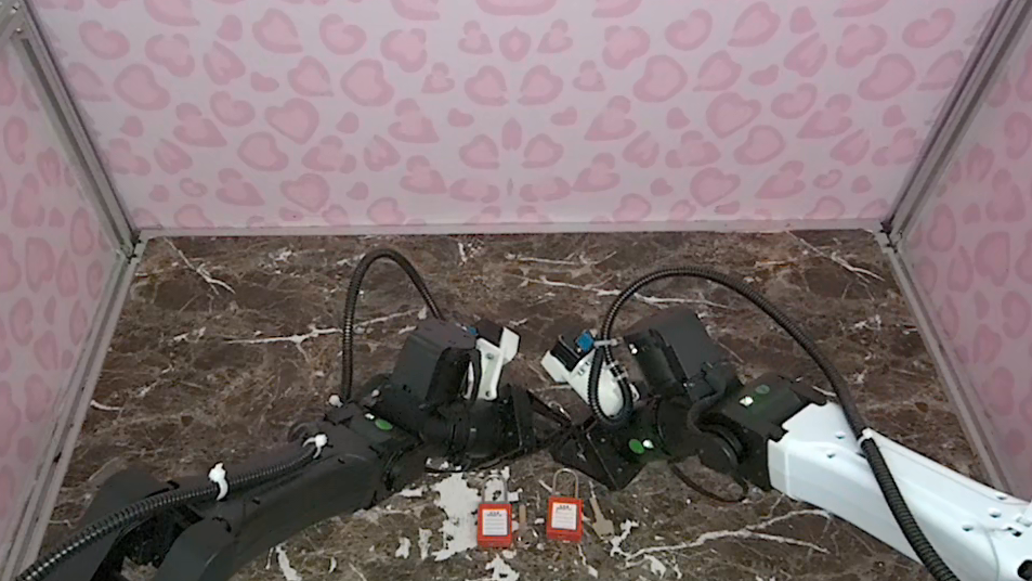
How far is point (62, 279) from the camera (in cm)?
111.4
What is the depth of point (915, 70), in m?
1.068
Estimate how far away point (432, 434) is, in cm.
73.4
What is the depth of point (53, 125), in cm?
107.2
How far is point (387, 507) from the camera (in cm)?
94.6
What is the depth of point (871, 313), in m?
1.126
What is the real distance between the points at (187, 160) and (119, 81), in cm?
14.2
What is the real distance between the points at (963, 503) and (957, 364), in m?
0.737
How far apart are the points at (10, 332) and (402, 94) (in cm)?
57.5
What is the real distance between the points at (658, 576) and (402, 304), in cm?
49.4
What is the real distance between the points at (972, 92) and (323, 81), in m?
0.846
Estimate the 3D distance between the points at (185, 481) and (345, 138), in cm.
71.2
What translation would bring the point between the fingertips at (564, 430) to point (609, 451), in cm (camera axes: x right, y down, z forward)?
2.8, 0.1, -10.9
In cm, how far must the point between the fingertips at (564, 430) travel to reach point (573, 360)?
13.1
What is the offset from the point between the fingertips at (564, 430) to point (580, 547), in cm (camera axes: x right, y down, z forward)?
2.5, 14.2, 6.2
